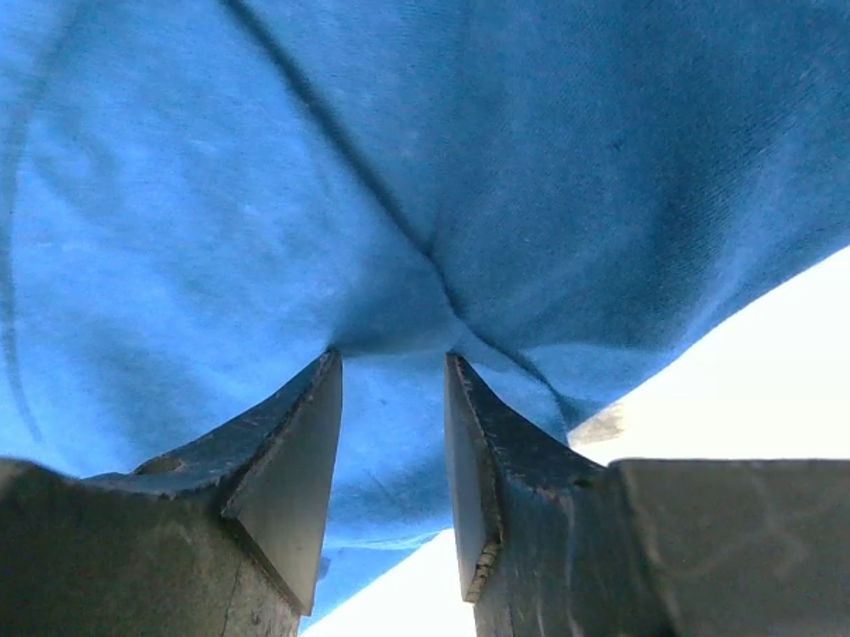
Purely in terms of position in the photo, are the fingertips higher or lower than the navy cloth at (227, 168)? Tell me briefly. In the photo, the fingertips appear lower than the navy cloth at (227, 168).
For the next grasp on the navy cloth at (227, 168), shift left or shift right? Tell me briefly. Going by the photo, left.
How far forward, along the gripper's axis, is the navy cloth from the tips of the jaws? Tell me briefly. Estimated 1.1 cm.
